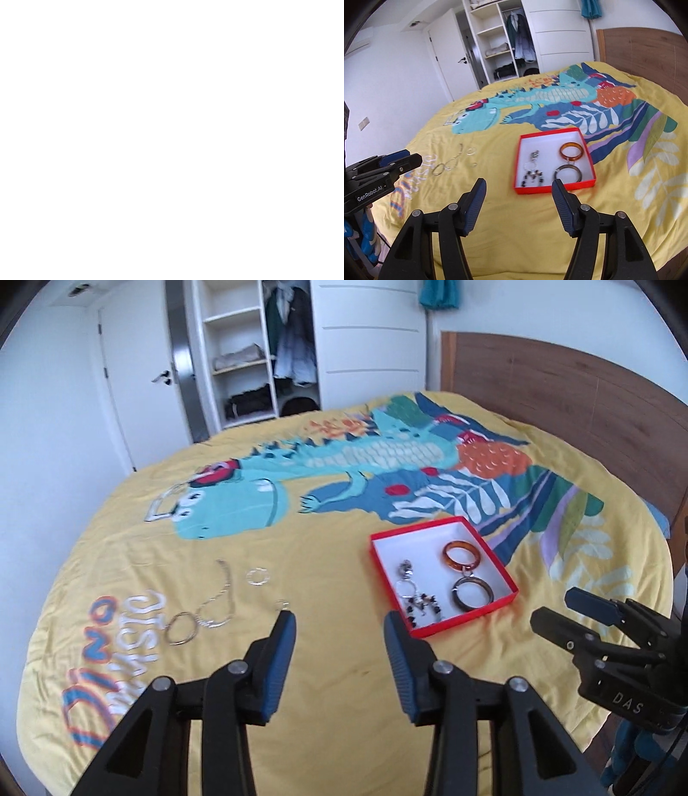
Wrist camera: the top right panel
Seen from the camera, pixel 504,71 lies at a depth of 159 cm.
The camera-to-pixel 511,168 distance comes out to 41 cm.
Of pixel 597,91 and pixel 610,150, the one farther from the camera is pixel 597,91.
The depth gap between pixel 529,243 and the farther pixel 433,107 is 170 cm.
